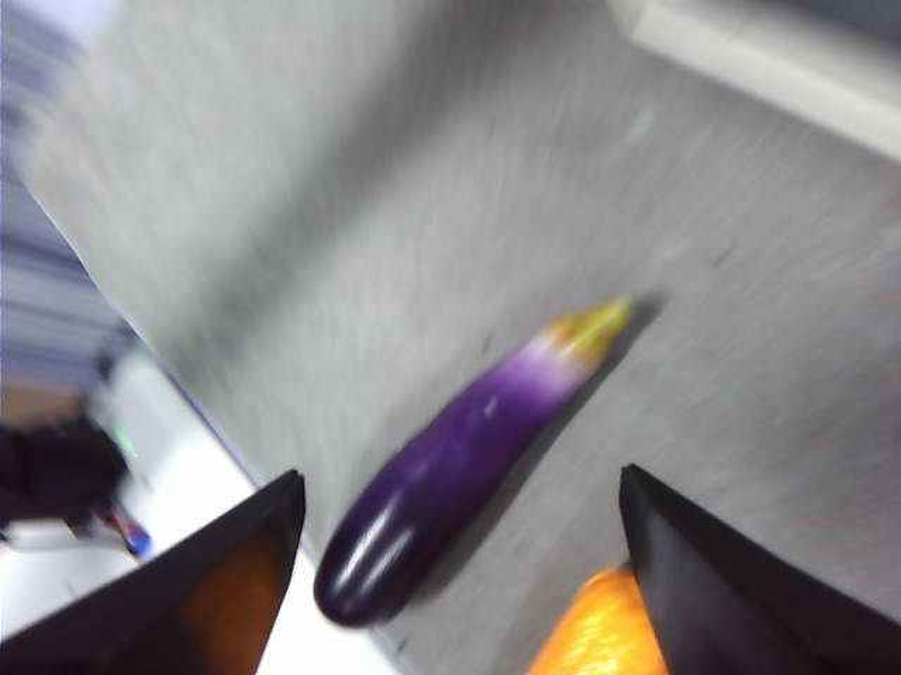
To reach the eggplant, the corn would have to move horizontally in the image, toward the left.
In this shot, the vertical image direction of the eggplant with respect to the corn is up.
